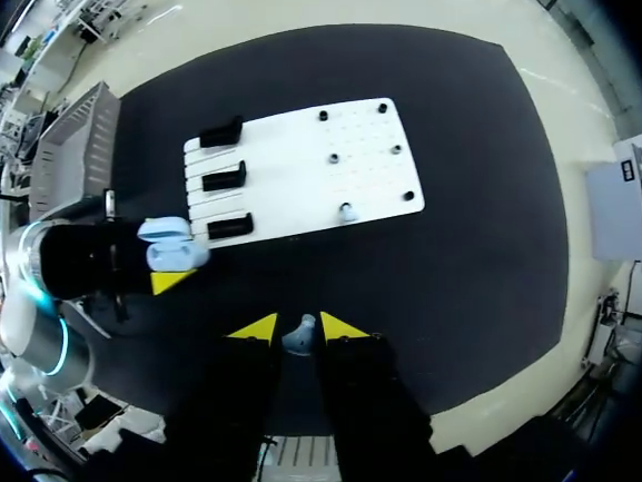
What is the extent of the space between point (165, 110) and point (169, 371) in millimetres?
436

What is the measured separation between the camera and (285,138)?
273mm

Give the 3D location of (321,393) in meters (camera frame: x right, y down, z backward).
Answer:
(0.003, 0.216, -0.283)

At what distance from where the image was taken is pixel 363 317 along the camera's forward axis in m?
0.280

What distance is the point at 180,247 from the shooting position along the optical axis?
0.153 meters

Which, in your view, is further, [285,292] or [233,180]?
[285,292]

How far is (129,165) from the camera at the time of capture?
28.4cm

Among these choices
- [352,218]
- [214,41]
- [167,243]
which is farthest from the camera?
[214,41]

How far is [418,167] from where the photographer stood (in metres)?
0.276

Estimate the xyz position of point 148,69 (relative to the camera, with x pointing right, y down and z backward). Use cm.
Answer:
(-32.1, -32.3, -26.2)

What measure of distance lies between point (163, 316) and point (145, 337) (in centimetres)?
7.0

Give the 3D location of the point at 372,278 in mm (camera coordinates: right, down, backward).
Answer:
(62, 46, -279)

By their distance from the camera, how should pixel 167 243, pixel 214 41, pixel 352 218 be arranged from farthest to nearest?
1. pixel 214 41
2. pixel 352 218
3. pixel 167 243

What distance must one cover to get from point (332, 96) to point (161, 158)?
10.55 inches

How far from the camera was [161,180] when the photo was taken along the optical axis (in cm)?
28.2

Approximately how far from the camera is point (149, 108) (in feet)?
0.925

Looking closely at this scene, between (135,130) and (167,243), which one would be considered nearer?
(167,243)

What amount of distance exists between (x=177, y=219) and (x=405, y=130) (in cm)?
28.5

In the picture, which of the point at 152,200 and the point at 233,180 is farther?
the point at 152,200

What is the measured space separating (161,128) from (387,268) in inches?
15.61

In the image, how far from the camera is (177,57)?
265 millimetres

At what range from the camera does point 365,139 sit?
0.891 ft

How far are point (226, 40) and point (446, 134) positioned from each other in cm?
39.1
